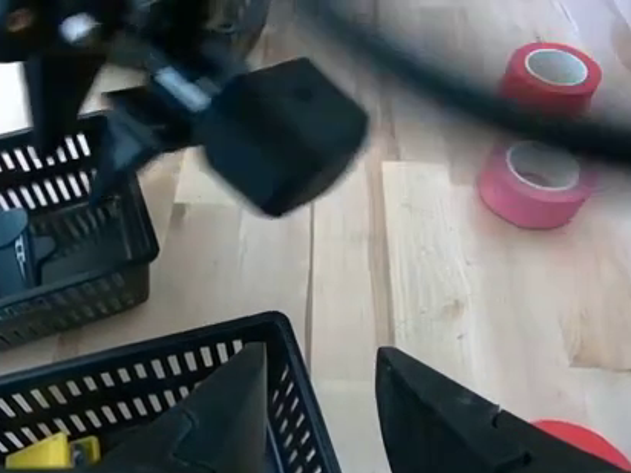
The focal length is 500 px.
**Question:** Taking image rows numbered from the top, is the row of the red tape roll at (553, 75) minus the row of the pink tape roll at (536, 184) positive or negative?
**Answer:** negative

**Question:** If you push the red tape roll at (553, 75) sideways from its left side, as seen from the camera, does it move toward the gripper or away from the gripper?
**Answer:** away from the gripper

